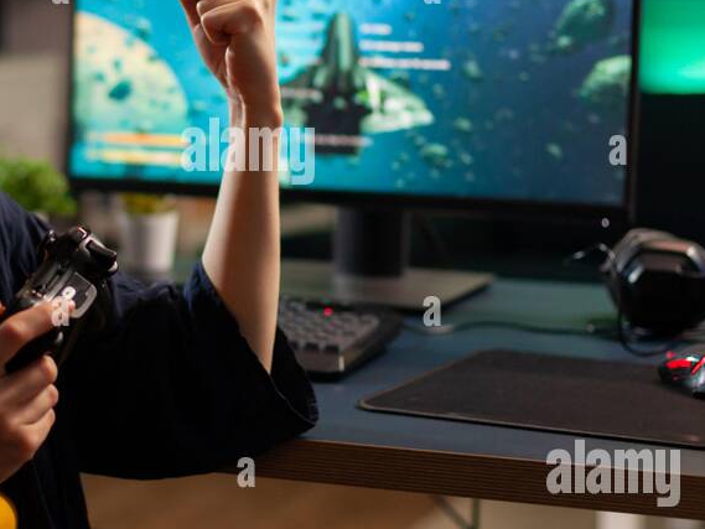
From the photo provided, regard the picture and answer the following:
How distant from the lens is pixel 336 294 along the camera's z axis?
6.34ft

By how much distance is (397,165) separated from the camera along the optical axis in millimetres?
1896

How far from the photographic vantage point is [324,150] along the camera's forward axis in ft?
6.28

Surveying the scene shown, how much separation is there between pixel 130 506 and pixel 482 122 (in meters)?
1.92

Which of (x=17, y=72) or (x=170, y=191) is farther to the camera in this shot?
(x=17, y=72)

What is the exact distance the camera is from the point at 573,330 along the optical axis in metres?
1.80

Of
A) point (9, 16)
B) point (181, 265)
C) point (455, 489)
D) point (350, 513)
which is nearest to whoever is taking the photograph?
point (455, 489)

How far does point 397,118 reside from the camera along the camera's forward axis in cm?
188

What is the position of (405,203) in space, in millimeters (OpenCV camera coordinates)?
(59, -67, 1893)

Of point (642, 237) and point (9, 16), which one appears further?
point (9, 16)

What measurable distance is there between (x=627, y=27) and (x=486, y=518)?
1950 mm

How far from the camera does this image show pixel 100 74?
198 centimetres

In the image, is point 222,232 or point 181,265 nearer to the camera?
point 222,232

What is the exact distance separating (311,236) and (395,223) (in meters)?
0.32

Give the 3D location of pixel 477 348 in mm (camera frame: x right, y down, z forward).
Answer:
(123, 83, 1706)

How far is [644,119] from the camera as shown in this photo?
11.4ft

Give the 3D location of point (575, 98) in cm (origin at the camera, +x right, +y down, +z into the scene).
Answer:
(23, -18, 181)

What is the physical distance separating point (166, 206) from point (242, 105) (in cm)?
64

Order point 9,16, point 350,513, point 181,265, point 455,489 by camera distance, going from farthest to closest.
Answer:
point 9,16 → point 350,513 → point 181,265 → point 455,489

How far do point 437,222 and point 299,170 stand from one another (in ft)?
4.18

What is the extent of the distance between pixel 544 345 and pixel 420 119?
30 cm

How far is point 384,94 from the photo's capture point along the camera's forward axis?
6.17ft

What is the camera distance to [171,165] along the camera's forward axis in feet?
6.42
